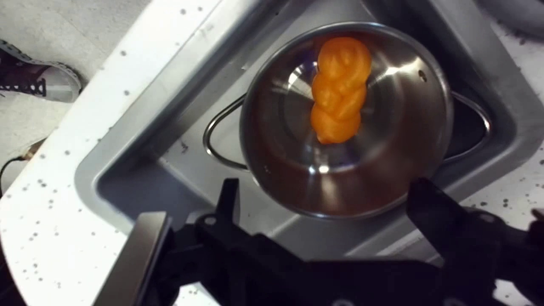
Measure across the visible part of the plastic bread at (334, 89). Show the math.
Real size ≈ 3.3 cm
Edge pixels: (312, 85), (366, 96)
Size in the image = √((366 − 312)² + (96 − 85)²) = 55 px
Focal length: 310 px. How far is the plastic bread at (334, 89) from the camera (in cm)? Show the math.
Depth = focal length × real size / size in the image = 310 × 3.3 / 55 = 18.6 cm
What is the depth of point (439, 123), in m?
0.17
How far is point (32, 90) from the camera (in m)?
0.71
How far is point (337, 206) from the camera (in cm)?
20.7
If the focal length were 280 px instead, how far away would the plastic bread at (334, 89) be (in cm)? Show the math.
Depth = focal length × real size / size in the image = 280 × 3.3 / 55 = 16.8 cm
